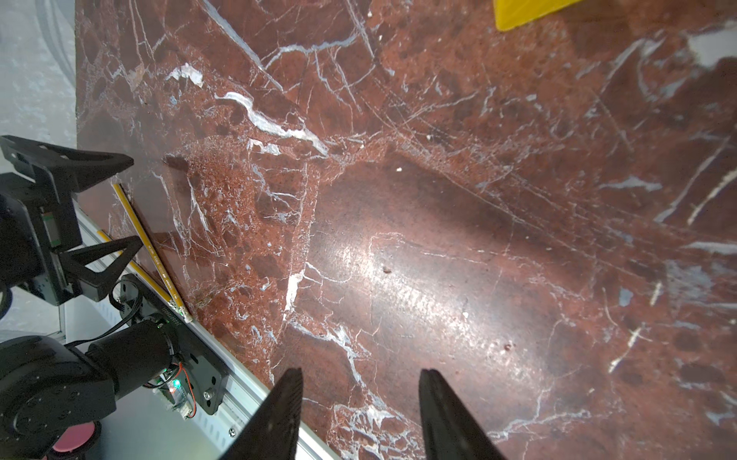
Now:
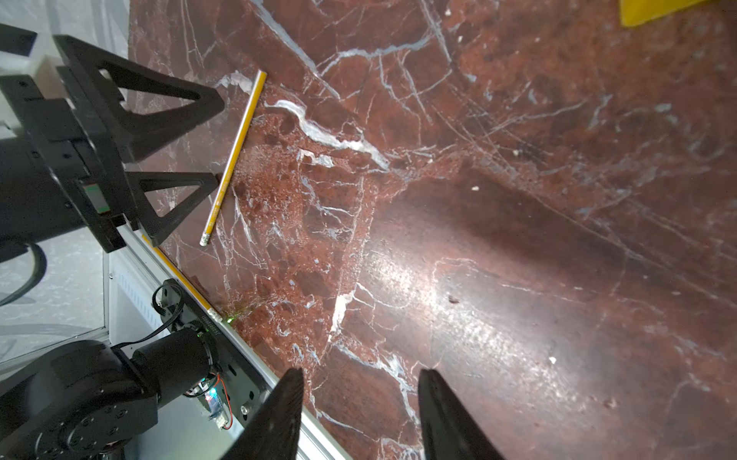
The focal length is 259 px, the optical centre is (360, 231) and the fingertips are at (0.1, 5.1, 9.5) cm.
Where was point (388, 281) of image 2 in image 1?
[332, 258]
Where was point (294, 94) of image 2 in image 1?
[241, 86]
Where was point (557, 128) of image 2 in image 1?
[458, 115]
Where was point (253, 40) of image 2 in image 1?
[201, 34]
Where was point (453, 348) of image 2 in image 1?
[389, 314]
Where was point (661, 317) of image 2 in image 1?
[539, 269]
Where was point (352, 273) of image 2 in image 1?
[301, 253]
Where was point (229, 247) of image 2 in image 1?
[187, 237]
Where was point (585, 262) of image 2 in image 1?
[484, 228]
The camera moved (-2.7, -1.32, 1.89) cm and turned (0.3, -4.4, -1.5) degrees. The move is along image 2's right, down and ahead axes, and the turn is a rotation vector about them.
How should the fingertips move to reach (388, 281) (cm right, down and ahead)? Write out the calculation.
In image 1: (332, 258)
Lens distortion: small
Corrected for the turn = (332, 258) rotated by (-0.3, 4.4, 1.5) degrees = (351, 259)
Shift in x = 351 − 388 = -37 px
Pixels from centre = 351 − 360 = -9 px
Depth = (focal length × move right − pixels from centre × move ahead) / shift = (259 × (-2.7) − (-9) × 1.89) / (-37) = (-699.3 − (-17.01)) / (-37) = -682.29 / (-37) = 18.4 cm
Right of the camera ≈ 2.0 cm
Down from the camera ≈ 3.3 cm
Offset = (right, down, depth) − fingertips = (2.0, 3.3, 18.4) − (0.1, 5.1, 9.5) = (1.9, -1.8, 8.9) cm
Is that point where the fingertips would close? no
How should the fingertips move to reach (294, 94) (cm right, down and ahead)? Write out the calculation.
In image 1: (241, 86)
Lens distortion: small
Corrected for the turn = (241, 86) rotated by (-0.3, 4.4, 1.5) degrees = (268, 89)
Shift in x = 268 − 294 = -26 px
Pixels from centre = 268 − 360 = -92 px
Depth = (focal length × move right − pixels from centre × move ahead) / shift = (259 × (-2.7) − (-92) × 1.89) / (-26) = (-699.3 − (-173.88)) / (-26) = -525.42 / (-26) = 20.2 cm
Right of the camera ≈ -5.1 cm
Down from the camera ≈ -10.0 cm
Offset = (right, down, depth) − fingertips = (-5.1, -10.0, 20.2) − (0.1, 5.1, 9.5) = (-5.2, -15.1, 10.7) cm
Is that point where the fingertips would close? no
